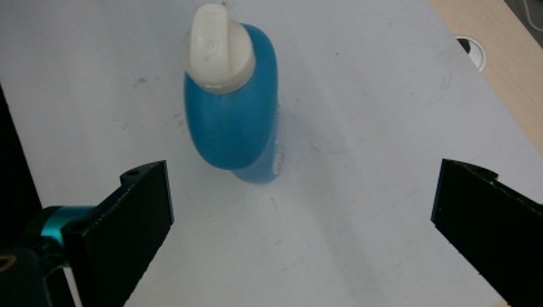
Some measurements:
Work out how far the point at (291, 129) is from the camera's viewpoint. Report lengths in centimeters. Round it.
31
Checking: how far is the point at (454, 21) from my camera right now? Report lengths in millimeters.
337
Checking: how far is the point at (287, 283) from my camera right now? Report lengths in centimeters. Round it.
29
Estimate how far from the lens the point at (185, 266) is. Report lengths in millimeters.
298
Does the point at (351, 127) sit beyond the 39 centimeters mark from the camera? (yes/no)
No.
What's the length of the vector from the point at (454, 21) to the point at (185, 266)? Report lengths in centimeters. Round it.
42
